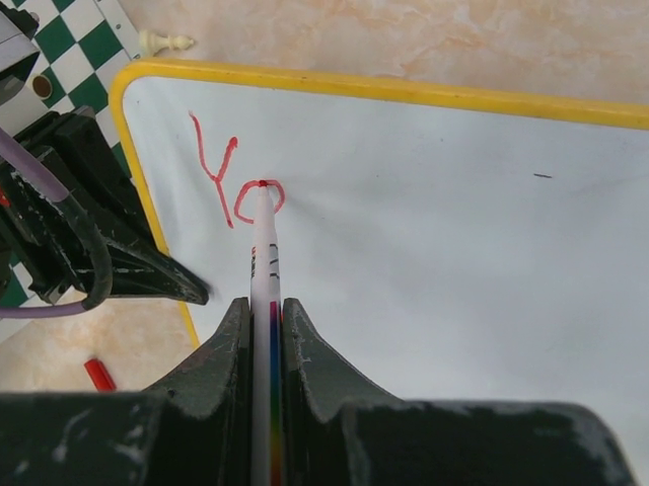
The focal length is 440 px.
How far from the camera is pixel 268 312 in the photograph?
0.406ft

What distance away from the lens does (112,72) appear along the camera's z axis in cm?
40.6

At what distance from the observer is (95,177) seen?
0.23 metres

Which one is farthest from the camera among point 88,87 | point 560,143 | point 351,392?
point 88,87

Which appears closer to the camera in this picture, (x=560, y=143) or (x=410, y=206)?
(x=560, y=143)

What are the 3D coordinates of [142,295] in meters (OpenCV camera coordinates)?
(-0.113, 0.032, 0.262)

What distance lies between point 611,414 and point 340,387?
0.784 ft

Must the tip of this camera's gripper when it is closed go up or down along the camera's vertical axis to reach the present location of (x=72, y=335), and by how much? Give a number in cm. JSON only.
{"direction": "down", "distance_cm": 7.0}

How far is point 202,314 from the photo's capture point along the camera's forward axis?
272mm

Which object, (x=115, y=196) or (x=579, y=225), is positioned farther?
(x=115, y=196)

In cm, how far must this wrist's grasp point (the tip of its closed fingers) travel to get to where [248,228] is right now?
7.7

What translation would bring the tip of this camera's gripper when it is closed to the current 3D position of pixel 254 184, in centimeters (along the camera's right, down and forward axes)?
(-1.4, -4.8, 4.8)

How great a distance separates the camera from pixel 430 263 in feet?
0.66

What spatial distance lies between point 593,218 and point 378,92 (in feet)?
0.30

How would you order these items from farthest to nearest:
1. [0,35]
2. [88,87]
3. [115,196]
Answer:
1. [88,87]
2. [115,196]
3. [0,35]

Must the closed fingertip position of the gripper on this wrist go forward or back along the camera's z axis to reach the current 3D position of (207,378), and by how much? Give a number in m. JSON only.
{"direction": "back", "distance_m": 0.070}

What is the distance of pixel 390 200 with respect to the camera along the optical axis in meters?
0.19

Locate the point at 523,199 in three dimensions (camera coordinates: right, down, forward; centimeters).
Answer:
(7.5, -1.6, 17.3)

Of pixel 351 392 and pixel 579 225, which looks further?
pixel 579 225

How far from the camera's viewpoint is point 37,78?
402 mm

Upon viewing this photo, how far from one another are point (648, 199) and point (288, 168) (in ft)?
0.43

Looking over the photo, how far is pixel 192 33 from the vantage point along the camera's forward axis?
1.308 feet

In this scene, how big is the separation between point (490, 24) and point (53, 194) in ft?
1.16

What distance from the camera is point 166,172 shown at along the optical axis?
20.2 centimetres

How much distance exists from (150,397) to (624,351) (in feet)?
0.78

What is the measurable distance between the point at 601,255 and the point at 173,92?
0.596 feet

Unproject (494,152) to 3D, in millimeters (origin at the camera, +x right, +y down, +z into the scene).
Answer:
(60, -33, 163)
